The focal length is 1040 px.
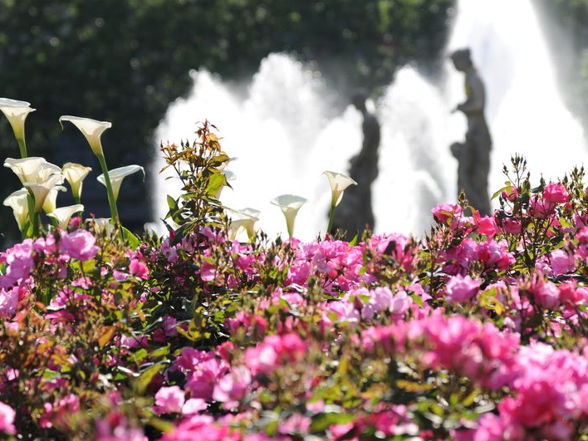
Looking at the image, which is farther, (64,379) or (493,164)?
(493,164)

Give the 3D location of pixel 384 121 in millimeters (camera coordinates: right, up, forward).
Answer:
(2019, 2195, 23116)

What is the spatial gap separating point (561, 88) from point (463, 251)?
82.3 ft

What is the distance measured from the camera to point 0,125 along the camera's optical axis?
2359cm

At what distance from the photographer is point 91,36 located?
82.2 ft

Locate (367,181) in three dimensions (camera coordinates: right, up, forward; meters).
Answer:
(0.79, 0.42, 11.17)

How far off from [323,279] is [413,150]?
1797 centimetres

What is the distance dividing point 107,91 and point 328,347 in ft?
77.0

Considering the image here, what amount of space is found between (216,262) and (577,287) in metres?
1.08

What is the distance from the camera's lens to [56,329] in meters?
2.93

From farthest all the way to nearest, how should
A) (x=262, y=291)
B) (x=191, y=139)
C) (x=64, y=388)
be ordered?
1. (x=191, y=139)
2. (x=262, y=291)
3. (x=64, y=388)

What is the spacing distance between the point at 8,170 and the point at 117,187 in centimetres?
1970

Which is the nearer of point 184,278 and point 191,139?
point 184,278

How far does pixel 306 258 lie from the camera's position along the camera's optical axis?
3.85 metres

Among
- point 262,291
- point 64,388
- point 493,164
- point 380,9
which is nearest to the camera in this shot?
point 64,388

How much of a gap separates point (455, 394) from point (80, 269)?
138 cm

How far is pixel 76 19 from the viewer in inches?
995

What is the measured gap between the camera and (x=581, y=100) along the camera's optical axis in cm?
2708

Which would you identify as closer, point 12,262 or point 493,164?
point 12,262

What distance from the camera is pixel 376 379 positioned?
2374 mm

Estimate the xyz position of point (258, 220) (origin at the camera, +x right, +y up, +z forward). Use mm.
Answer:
(-142, 0, 4223)

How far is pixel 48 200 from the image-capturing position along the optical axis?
462 centimetres

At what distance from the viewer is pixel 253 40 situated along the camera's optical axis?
87.7 ft
